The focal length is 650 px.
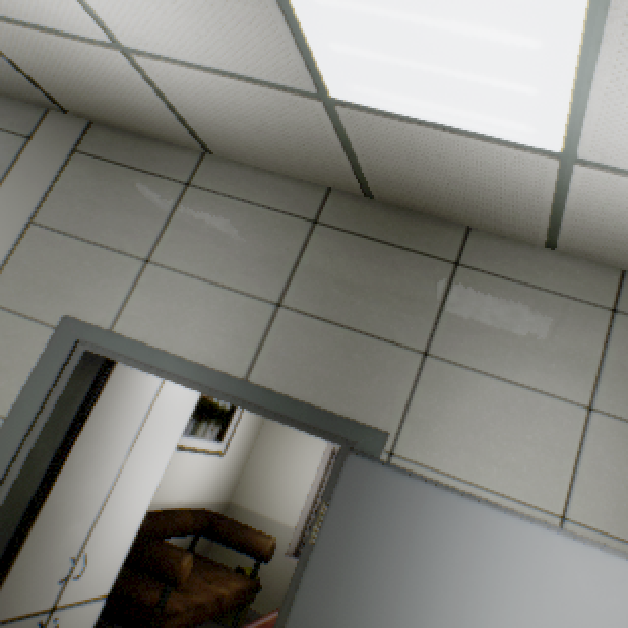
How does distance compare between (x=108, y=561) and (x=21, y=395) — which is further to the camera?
(x=108, y=561)

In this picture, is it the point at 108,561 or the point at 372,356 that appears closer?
the point at 372,356

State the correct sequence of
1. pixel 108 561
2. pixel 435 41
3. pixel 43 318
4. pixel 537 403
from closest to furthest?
pixel 435 41 → pixel 537 403 → pixel 43 318 → pixel 108 561

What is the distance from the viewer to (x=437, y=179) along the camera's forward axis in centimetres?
290

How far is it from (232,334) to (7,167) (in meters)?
1.85

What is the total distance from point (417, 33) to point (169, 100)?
68.2 inches

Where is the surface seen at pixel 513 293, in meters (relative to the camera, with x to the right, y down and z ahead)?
(1.01, -0.11, 3.18)

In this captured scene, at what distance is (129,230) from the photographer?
12.7 ft

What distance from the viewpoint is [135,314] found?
3.71 m

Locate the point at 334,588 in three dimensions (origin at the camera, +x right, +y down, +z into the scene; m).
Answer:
(0.12, 1.11, 2.95)

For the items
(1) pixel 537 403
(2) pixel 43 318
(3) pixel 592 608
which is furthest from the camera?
(2) pixel 43 318

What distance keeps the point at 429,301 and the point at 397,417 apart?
23.0 inches

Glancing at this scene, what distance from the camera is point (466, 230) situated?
333cm

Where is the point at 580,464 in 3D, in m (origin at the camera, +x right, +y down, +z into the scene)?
(1.21, 0.67, 2.91)

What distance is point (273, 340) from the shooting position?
11.4 ft

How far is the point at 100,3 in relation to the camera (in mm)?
2584

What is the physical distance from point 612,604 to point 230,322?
7.04 ft

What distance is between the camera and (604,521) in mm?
2837

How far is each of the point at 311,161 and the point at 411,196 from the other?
1.78ft

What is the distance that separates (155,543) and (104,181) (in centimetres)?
295

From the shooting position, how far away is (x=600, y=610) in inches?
94.3

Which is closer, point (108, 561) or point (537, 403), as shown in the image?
point (537, 403)

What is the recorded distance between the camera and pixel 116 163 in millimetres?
4010
